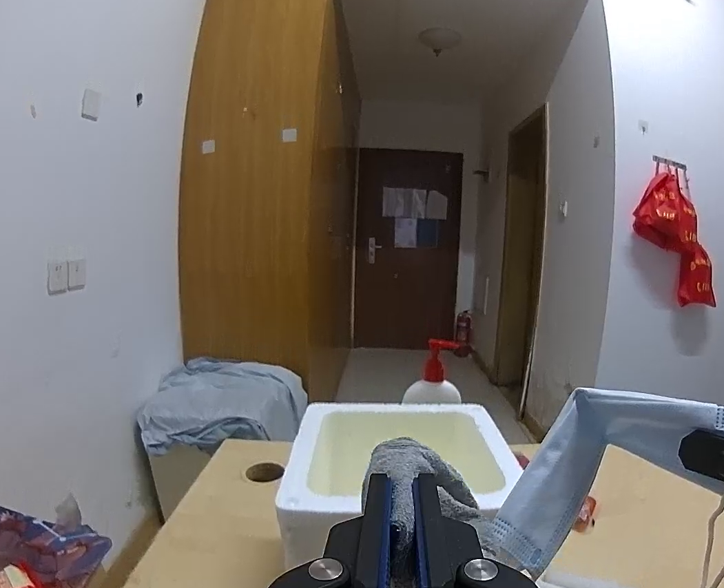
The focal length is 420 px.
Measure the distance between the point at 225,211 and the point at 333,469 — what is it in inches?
61.31

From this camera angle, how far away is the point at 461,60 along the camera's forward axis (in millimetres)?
2887

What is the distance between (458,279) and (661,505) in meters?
3.889

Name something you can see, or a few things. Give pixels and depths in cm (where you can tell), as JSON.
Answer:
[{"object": "foam box", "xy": [328, 520]}, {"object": "ceiling lamp", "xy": [439, 40], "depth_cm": 255.3}]

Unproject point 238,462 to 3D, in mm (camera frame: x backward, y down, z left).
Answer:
(-594, 250, 195)

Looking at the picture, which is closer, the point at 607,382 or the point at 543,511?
the point at 543,511

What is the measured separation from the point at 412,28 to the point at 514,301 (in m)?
2.149

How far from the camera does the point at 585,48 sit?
170.2cm

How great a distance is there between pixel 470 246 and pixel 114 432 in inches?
145.03

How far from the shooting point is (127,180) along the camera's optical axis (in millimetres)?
1315

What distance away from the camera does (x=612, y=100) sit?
151.7 cm

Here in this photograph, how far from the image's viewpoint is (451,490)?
122 mm

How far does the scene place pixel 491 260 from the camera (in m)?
3.519

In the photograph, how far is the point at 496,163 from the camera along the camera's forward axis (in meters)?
3.437

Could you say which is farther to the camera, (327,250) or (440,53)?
(440,53)

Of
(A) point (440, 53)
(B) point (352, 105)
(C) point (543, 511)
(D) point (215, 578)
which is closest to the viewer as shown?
(C) point (543, 511)

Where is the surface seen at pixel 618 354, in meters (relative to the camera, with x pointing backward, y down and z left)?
(-1.616, 0.225, -1.131)

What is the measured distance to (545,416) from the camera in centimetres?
216.7
